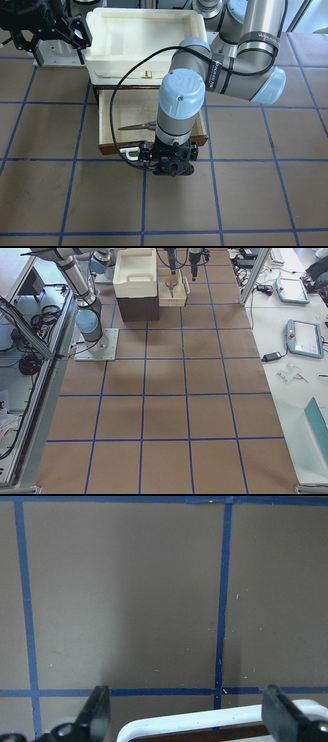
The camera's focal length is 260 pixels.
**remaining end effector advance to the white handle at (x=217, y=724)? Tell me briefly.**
About 0.8 in, forward only.

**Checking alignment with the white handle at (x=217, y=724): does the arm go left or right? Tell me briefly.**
Hmm, right.

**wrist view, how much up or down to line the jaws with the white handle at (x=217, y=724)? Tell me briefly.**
Looks like 1.5 in down.

